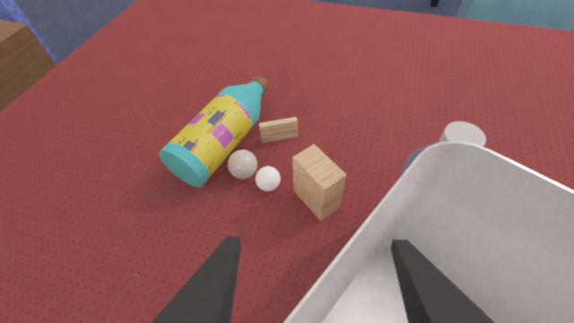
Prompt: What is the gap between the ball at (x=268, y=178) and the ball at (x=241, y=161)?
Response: 6 mm.

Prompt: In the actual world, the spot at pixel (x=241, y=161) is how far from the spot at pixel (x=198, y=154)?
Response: 55 mm.

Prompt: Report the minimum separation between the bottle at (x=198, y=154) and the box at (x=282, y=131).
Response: 12 mm.

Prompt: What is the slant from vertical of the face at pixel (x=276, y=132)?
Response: 0 degrees.

